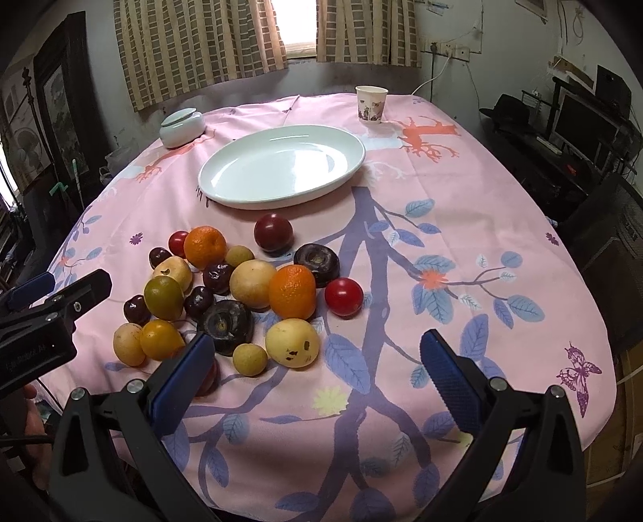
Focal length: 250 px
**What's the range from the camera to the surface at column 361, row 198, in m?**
Estimated at 0.307 m.

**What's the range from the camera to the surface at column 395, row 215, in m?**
Estimated at 0.281 m.

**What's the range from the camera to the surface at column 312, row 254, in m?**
Estimated at 0.229 m.

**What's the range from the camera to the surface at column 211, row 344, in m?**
Estimated at 0.103 m.

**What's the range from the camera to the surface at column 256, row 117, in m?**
Estimated at 0.585 m.

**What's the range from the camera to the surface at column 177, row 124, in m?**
Estimated at 0.505 m.

